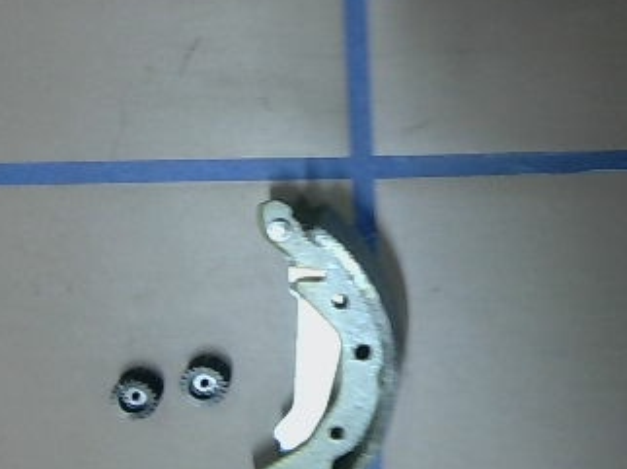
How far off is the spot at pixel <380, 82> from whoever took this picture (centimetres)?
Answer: around 38.5 centimetres
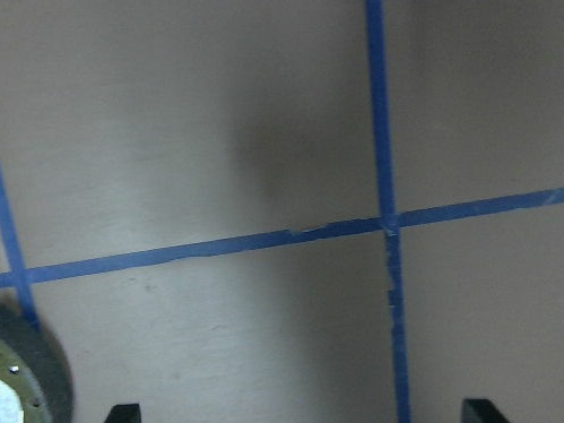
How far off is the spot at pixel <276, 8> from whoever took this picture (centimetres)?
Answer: around 30.4 centimetres
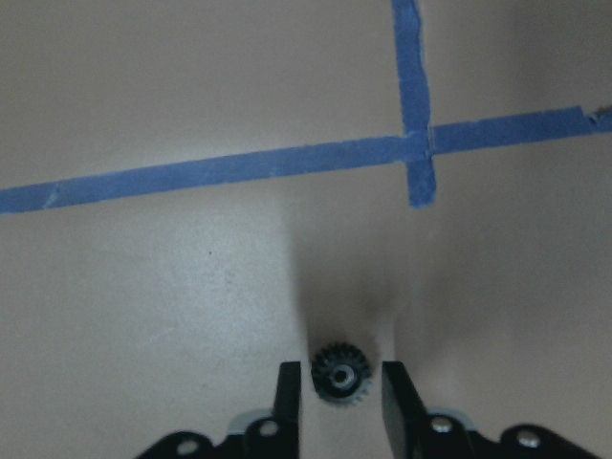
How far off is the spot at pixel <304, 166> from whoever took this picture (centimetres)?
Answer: around 16.2 centimetres
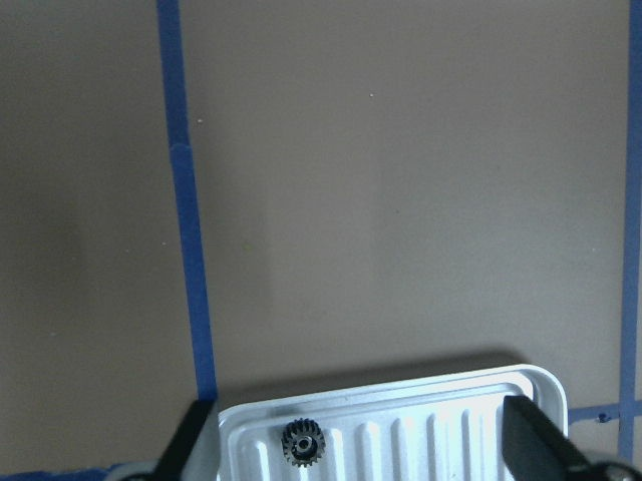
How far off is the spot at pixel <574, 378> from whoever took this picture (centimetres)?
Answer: around 26.5 centimetres
